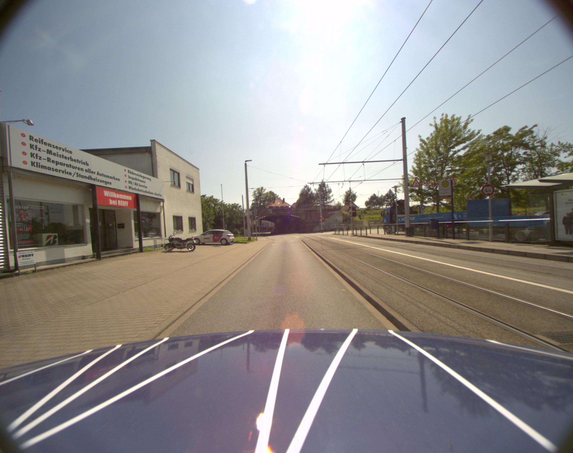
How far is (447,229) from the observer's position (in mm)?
14303

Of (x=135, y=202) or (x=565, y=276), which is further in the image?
(x=135, y=202)

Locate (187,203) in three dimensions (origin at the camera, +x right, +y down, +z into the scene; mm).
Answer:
(-10348, -2592, 20775)

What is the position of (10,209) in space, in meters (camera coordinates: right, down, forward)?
(-9.94, -0.69, 7.21)

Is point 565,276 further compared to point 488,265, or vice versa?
point 488,265

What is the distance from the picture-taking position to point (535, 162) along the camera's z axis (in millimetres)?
32357

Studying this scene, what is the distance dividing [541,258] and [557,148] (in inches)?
1702

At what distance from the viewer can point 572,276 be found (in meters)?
4.75

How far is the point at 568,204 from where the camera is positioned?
717 cm

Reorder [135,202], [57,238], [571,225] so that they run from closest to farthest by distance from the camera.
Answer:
[571,225]
[57,238]
[135,202]

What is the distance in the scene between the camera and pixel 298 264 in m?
8.92

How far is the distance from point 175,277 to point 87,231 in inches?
279

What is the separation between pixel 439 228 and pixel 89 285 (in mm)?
17553

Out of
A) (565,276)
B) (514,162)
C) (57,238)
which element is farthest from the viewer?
(514,162)

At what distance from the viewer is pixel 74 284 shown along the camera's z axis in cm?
651

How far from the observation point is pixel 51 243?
9025mm

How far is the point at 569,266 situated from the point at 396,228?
1349 centimetres

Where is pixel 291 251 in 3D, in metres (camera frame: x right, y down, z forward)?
(0.28, 1.55, 13.53)

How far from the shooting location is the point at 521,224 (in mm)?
9701

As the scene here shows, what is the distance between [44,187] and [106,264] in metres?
4.00

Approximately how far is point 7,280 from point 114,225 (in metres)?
6.90

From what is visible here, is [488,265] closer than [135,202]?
Yes

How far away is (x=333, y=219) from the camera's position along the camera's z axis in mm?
52316
